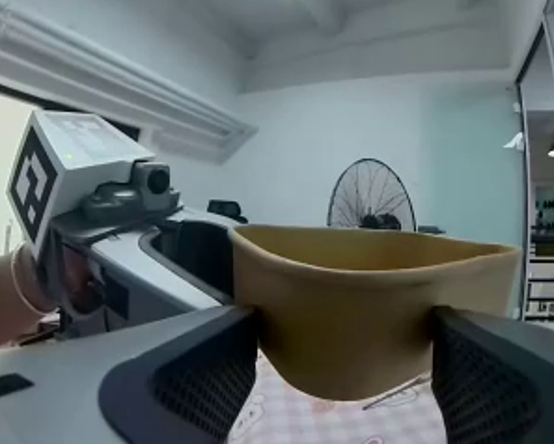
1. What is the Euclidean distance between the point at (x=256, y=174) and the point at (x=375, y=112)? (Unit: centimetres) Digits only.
148.2
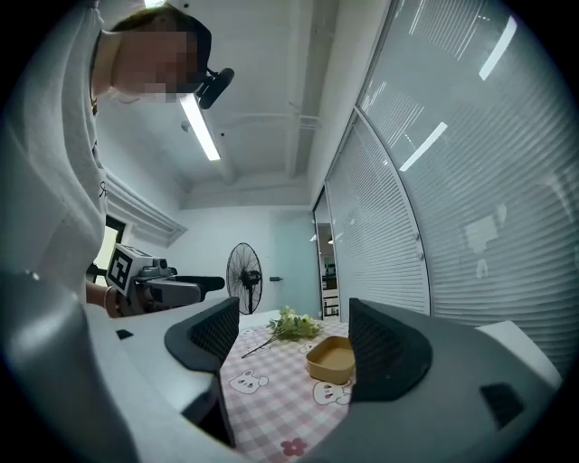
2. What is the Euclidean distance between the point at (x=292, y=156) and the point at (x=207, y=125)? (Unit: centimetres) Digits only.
170.2
